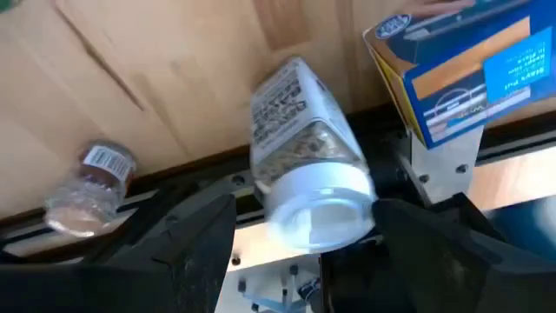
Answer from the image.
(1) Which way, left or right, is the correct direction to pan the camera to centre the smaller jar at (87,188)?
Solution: left
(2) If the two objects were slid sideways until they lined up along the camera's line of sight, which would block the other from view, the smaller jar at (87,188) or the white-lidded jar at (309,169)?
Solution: the white-lidded jar
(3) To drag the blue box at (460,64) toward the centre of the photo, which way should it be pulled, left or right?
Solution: left
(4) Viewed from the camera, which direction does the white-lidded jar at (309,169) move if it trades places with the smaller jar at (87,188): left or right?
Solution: left
